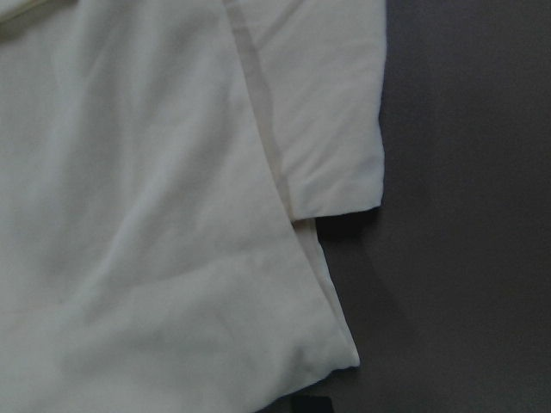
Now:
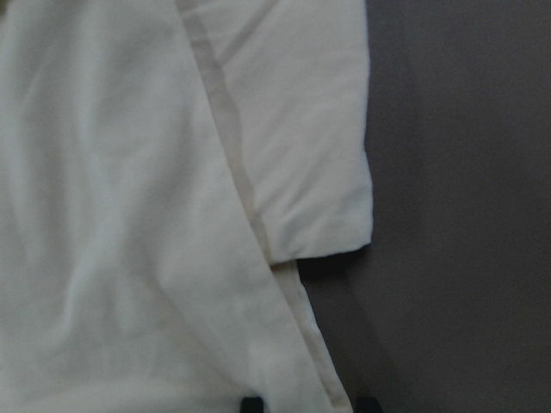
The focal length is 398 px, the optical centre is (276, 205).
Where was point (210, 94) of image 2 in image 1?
[247, 73]
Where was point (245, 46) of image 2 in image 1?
[279, 33]
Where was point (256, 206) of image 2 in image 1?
[282, 171]
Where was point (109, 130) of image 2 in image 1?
[160, 102]
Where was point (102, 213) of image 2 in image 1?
[151, 173]
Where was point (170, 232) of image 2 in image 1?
[208, 191]
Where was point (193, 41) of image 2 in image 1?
[234, 28]
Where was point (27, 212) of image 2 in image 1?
[88, 170]
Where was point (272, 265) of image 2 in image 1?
[293, 221]
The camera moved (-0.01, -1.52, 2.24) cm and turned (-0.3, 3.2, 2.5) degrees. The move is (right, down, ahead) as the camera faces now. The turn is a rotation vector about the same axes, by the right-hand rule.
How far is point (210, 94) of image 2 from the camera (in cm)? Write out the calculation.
Same point in image 1: (247, 73)
Lens distortion: small
With the camera's turn undone = (247, 73) rotated by (0.3, -3.2, -2.5) degrees = (219, 72)
Parallax in y = 72 - 94 = -22 px
Pixels from centre = 72 - 205 = -133 px
Depth = (focal length * move down - pixels from centre * move ahead) / parallax = (398 * (-1.52) - (-133) * 2.24) / (-22) = (-604.96 - (-297.92)) / (-22) = -307.04 / (-22) = 14.0 cm
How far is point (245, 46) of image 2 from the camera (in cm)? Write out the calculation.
Same point in image 1: (279, 33)
Lens distortion: small
With the camera's turn undone = (279, 33) rotated by (0.3, -3.2, -2.5) degrees = (249, 31)
Parallax in y = 31 - 46 = -15 px
Pixels from centre = 31 - 205 = -174 px
Depth = (focal length * move down - pixels from centre * move ahead) / parallax = (398 * (-1.52) - (-174) * 2.24) / (-15) = (-604.96 - (-389.76)) / (-15) = -215.2 / (-15) = 14.3 cm
